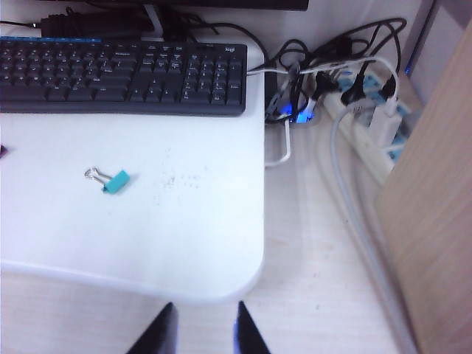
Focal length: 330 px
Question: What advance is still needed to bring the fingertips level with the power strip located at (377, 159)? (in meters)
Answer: roughly 0.315 m

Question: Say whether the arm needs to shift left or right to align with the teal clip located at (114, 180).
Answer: left

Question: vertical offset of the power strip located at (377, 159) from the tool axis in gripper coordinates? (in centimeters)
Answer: 12.3 cm down

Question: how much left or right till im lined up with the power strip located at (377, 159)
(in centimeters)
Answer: 17.5 cm to the right

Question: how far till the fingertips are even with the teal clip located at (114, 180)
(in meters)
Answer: roughly 0.219 m

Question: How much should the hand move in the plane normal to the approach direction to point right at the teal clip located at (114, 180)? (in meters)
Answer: 0.121 m to the left, 0.097 m down

